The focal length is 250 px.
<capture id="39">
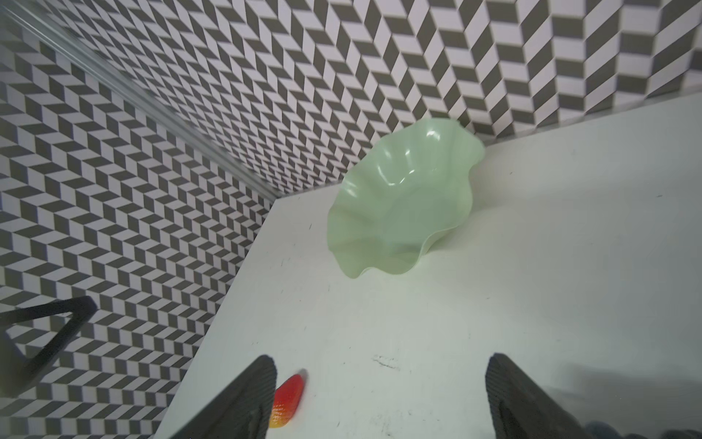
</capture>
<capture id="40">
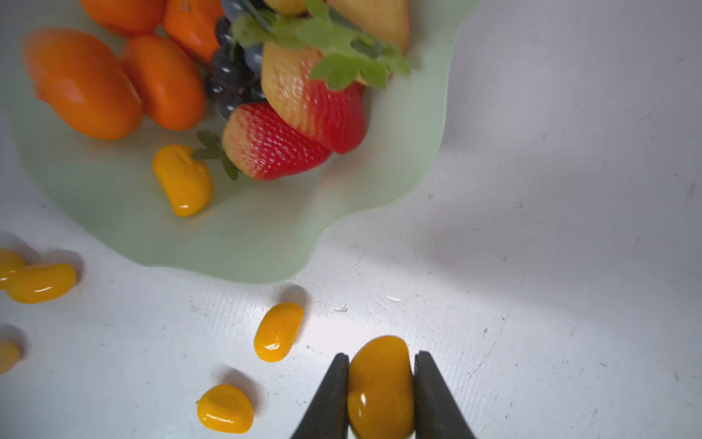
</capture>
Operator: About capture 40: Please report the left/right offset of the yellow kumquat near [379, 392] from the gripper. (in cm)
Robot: Right: 0.2 cm.
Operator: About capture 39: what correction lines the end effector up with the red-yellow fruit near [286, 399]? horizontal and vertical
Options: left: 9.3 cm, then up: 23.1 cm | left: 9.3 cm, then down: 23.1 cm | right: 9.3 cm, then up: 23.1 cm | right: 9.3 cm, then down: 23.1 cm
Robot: left: 9.3 cm, then down: 23.1 cm
